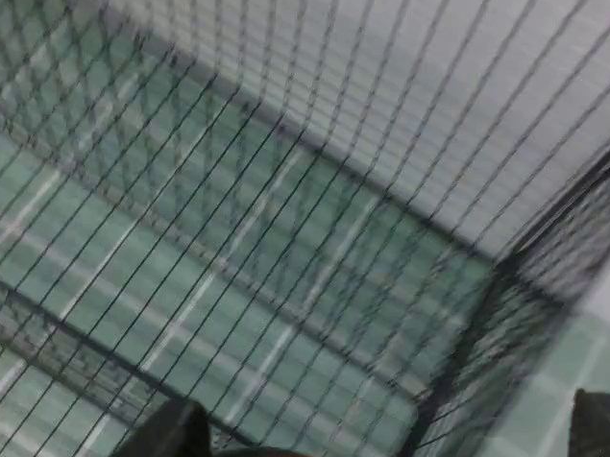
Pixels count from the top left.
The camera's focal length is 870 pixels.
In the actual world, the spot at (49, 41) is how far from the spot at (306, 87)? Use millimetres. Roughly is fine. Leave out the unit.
162
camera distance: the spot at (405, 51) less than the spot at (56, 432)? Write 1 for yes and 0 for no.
1
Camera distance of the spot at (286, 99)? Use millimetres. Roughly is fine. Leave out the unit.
460
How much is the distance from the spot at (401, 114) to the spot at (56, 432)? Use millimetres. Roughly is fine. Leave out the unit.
225
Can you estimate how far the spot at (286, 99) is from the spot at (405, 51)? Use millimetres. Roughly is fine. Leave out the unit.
107
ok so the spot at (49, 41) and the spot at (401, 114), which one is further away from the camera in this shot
spot at (49, 41)
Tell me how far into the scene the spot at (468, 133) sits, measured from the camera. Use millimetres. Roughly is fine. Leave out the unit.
396
